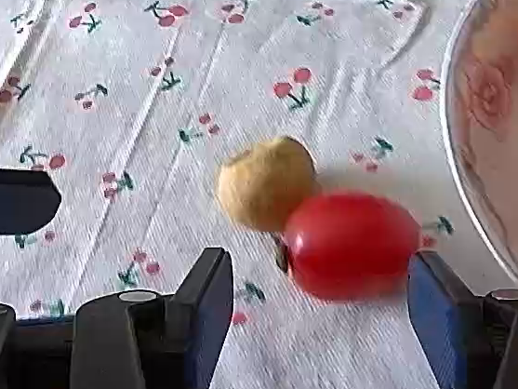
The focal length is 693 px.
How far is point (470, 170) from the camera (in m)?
0.17
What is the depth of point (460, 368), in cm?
9.8
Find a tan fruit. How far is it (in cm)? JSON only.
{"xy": [267, 183], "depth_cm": 18.8}
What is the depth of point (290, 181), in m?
0.19
